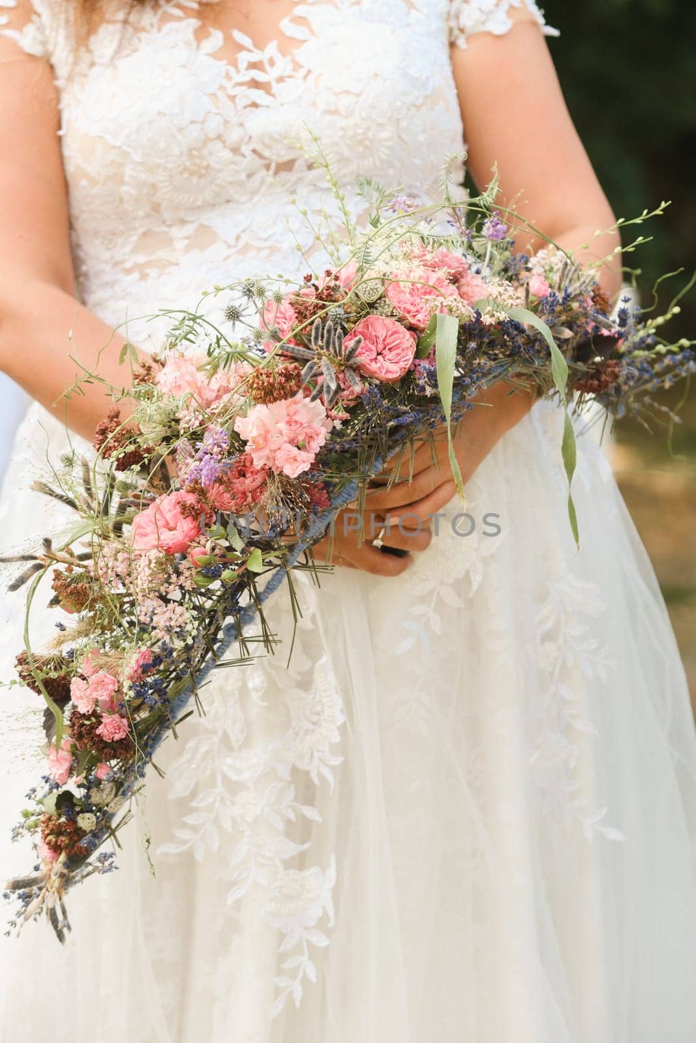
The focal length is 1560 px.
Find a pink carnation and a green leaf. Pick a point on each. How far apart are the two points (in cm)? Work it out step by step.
Pink carnation: at (284, 432), depth ≈ 106.2 cm
Green leaf: at (563, 392), depth ≈ 109.9 cm
Difference across the image ≈ 19.8 cm
Depth difference = 109.9 − 106.2 = 3.7 cm
Total distance = √(difference across the image² + depth difference²) = √(19.8² + 3.7²) = 20.1 cm
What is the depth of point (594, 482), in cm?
140.3
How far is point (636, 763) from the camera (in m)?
1.337
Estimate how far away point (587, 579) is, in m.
1.330
